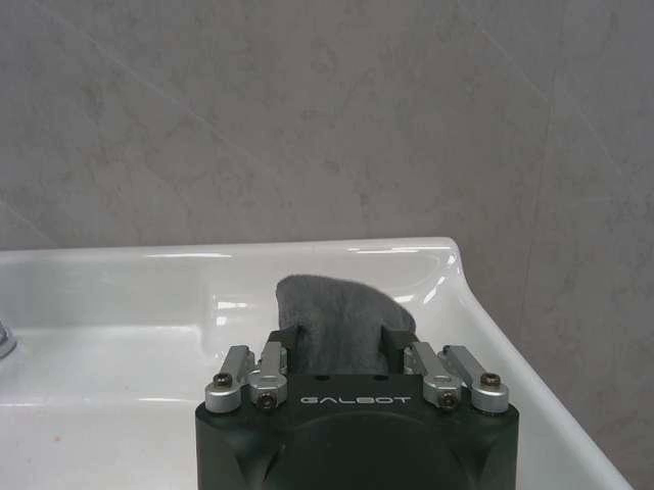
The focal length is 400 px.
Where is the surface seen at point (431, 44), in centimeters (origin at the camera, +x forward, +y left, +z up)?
(31.6, -8.8, 16.3)

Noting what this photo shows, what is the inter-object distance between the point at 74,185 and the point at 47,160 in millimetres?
28

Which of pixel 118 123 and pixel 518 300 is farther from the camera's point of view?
pixel 518 300

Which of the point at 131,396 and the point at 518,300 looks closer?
the point at 131,396

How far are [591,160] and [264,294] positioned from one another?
31.5 cm

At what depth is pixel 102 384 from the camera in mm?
303

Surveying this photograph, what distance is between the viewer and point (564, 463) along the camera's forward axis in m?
0.181

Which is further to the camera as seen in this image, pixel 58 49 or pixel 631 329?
pixel 631 329

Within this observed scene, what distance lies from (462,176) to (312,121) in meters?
0.142

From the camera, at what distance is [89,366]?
31.9 centimetres

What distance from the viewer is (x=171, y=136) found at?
13.20 inches

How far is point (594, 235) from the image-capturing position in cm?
38.1

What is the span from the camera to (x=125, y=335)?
0.351 m

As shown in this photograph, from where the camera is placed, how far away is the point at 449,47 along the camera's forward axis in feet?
1.042

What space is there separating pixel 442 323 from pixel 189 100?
0.273 m

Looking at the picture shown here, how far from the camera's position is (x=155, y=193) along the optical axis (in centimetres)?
35.2

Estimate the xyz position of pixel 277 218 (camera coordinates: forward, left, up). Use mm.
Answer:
(363, 40, 26)

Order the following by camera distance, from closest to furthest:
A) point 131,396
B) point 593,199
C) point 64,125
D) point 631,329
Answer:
1. point 131,396
2. point 64,125
3. point 593,199
4. point 631,329

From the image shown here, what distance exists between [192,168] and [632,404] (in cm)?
54.3

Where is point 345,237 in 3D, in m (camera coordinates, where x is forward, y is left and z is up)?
(0.373, -0.022, 0.010)

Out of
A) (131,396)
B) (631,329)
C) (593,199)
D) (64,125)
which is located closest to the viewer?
(131,396)

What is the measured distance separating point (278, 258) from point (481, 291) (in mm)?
207

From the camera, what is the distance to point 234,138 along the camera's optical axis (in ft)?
1.109
